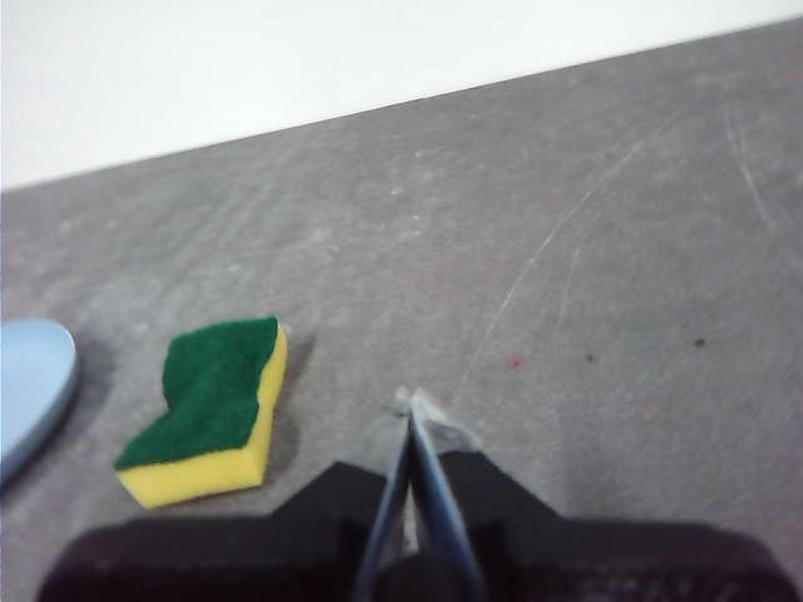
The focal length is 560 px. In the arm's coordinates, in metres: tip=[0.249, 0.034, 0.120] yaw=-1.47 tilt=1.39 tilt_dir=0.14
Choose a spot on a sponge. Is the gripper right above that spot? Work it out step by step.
Sponge: at (216, 408)
Where the gripper would land: below the picture
Offset right in the picture ≈ -0.116 m
Offset up in the picture ≈ 0.110 m
Picture right, in the arm's axes = (cos(yaw), sin(yaw)) = (cos(-1.47), sin(-1.47)) = (0.101, -0.995)
Picture up, in the arm's axes = (-sin(yaw), cos(yaw)) = (0.995, 0.101)
Move = offset right × picture right + offset up × picture up = -0.116 × (0.101, -0.995) + 0.110 × (0.995, 0.101) = (0.098, 0.127) m
New position = tip + move = (0.249, 0.034) + (0.098, 0.127) = (0.347, 0.161) m
Length of the move = √(0.098² + 0.127²) = 0.160 m
Lined up (within 0.02 m)? 0.160 ≥ 0.02, so no
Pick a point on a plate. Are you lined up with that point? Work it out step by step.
Plate: at (28, 389)
Where the gripper would land: below the picture
Offset right in the picture ≈ -0.285 m
Offset up in the picture ≈ 0.192 m
Picture right, in the arm's axes = (cos(yaw), sin(yaw)) = (cos(-1.47), sin(-1.47)) = (0.101, -0.995)
Picture up, in the arm's axes = (-sin(yaw), cos(yaw)) = (0.995, 0.101)
Move = offset right × picture right + offset up × picture up = -0.285 × (0.101, -0.995) + 0.192 × (0.995, 0.101) = (0.162, 0.303) m
New position = tip + move = (0.249, 0.034) + (0.162, 0.303) = (0.411, 0.337) m
Length of the move = √(0.162² + 0.303²) = 0.344 m
Lined up (within 0.02 m)? 0.344 ≥ 0.02, so no
